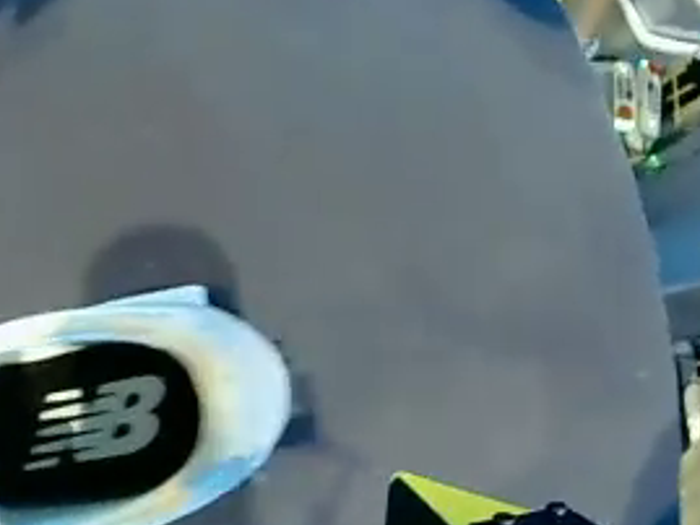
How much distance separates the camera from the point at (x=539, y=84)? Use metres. 0.335 metres
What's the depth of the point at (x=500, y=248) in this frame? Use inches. 11.8 inches
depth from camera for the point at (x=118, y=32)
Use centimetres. 25.2 centimetres
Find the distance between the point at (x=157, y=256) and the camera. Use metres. 0.239 metres
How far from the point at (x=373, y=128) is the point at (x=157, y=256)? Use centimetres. 13.1 centimetres
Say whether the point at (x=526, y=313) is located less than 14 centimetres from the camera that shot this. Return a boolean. false
